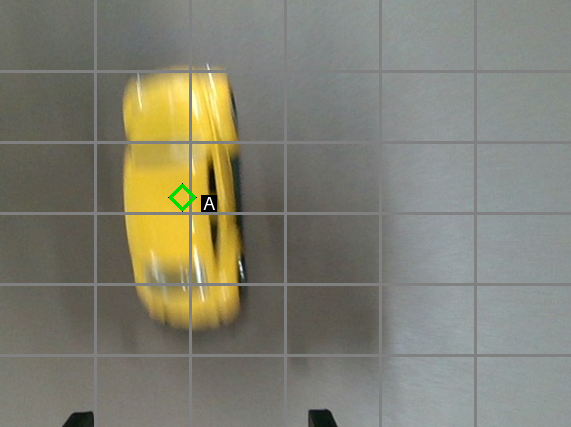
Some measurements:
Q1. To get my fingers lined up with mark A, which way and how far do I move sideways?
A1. Left 0.7 centimeters.

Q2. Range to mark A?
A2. 16.5 centimeters.

